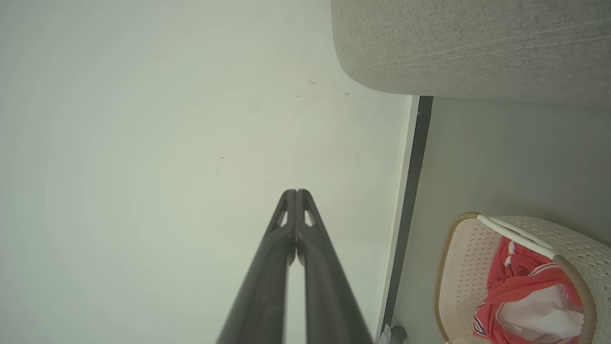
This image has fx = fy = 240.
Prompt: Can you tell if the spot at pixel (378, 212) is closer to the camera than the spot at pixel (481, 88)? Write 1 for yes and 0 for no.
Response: 0

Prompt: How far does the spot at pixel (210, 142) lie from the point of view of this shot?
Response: About 64.3 centimetres

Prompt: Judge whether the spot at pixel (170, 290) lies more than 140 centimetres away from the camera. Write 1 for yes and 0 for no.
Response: 0

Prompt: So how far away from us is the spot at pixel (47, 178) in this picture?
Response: About 59.6 centimetres

